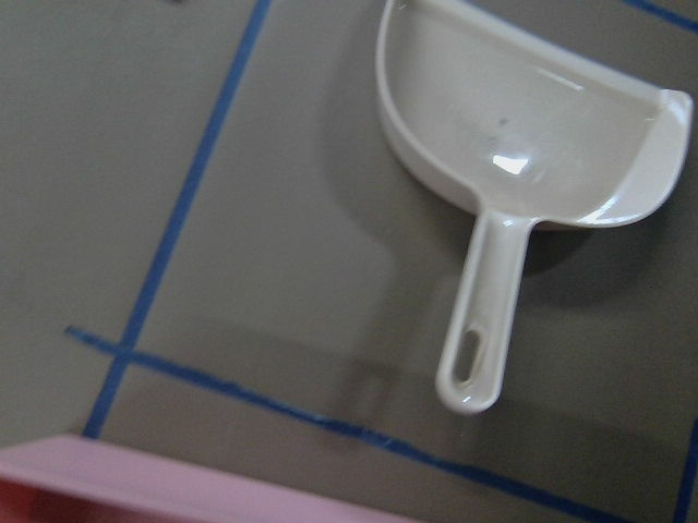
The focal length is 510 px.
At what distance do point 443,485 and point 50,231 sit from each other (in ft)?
1.01

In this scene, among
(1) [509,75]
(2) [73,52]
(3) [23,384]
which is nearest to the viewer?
(3) [23,384]

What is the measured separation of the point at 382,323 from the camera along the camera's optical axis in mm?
348

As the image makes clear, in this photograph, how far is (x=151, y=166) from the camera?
34.2 centimetres

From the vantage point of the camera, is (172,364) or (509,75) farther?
(509,75)

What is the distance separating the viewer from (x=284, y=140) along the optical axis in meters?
0.35

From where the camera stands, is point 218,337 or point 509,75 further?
point 509,75

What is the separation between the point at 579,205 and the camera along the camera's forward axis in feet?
1.23

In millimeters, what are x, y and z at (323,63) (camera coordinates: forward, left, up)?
(365, 19, 144)

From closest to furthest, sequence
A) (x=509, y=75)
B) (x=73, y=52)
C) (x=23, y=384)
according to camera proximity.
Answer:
(x=23, y=384) < (x=73, y=52) < (x=509, y=75)

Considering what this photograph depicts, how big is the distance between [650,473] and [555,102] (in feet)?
0.91

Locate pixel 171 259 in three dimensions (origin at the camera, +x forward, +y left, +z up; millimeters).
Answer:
(337, 118, 3)

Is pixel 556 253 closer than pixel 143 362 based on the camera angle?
No

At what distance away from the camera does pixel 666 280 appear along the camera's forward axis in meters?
0.38

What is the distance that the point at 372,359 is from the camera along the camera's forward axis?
0.34 metres

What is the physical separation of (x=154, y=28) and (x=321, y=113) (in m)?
0.13

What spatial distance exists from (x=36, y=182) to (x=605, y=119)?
1.344ft

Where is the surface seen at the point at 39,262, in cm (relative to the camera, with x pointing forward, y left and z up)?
(32.8, 20.0, 0.2)

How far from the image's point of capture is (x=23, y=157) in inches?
13.18

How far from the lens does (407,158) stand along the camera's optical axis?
0.36m

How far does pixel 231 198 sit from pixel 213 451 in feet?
0.55

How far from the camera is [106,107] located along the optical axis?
1.129 ft

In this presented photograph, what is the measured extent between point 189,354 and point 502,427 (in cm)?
21.7
